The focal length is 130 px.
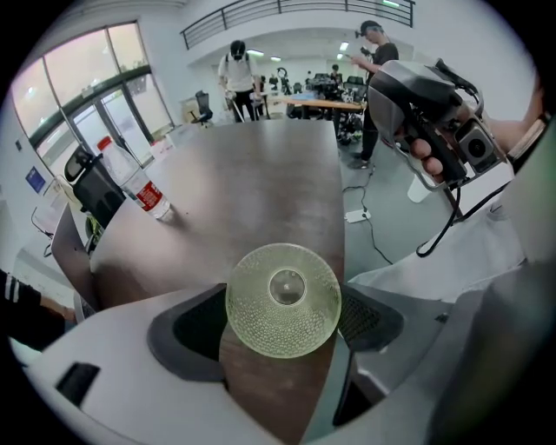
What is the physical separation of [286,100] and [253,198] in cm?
141.7

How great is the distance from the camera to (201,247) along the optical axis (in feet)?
0.698

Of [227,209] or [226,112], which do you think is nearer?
[227,209]

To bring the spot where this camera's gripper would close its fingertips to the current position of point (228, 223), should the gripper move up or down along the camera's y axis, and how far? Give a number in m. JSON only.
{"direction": "up", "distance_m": 0.046}

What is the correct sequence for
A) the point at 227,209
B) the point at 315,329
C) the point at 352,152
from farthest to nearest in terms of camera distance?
1. the point at 352,152
2. the point at 227,209
3. the point at 315,329

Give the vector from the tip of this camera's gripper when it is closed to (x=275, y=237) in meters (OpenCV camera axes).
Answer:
(-0.014, -0.024, 0.103)

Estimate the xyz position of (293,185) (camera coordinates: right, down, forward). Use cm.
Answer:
(2.9, -7.4, 27.9)

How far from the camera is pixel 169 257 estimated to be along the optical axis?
8.03 inches

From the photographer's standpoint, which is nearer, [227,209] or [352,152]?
[227,209]

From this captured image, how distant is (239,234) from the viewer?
0.222 meters

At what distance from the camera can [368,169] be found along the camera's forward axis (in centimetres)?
136.7

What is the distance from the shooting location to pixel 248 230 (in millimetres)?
224

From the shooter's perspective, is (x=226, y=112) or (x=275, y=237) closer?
(x=275, y=237)

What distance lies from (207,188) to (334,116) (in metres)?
1.810

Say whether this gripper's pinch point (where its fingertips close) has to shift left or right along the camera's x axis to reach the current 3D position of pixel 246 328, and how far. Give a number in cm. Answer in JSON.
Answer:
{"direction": "left", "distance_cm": 3.3}

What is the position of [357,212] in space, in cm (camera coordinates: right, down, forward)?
(68.6, -6.4, 105.8)

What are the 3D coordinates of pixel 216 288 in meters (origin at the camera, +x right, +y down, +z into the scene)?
(-0.045, 0.050, 0.082)

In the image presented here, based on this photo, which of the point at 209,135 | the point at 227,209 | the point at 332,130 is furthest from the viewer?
the point at 209,135

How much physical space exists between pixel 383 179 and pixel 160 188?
6.245ft

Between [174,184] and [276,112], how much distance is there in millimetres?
4399

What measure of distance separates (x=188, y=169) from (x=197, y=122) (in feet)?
12.610

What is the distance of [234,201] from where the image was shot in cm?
26.9

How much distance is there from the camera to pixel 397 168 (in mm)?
1387

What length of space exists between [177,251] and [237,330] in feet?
0.694

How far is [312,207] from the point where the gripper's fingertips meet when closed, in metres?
0.161

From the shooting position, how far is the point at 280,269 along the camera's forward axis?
0.101 metres

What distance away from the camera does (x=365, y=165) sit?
55.25 inches
